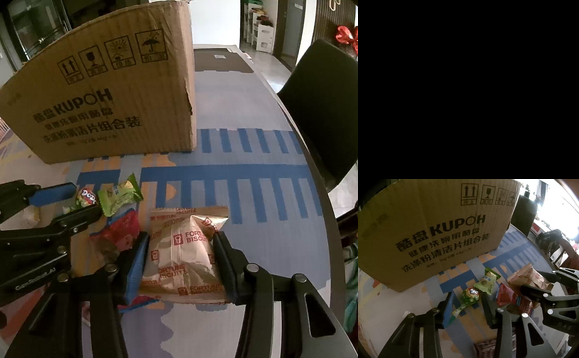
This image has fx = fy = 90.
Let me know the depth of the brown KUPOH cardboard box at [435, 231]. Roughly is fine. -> approximately 7 centimeters
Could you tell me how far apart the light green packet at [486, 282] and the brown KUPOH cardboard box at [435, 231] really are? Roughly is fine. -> approximately 10 centimeters
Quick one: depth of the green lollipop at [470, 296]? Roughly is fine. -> approximately 11 centimeters
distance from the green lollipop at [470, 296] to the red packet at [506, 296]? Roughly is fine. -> approximately 6 centimeters
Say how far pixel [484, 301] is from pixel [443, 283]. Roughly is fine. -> approximately 8 centimeters
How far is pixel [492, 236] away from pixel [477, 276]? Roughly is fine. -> approximately 7 centimeters
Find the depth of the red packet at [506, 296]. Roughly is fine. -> approximately 12 centimeters
